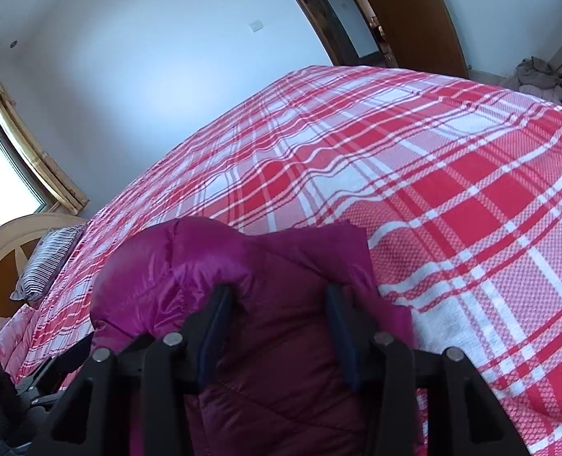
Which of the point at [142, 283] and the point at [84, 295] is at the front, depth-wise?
the point at [142, 283]
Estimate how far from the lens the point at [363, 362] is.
6.8 cm
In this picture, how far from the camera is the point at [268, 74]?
181.4 cm
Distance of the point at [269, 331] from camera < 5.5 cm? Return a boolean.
false
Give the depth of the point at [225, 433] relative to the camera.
7.6 cm
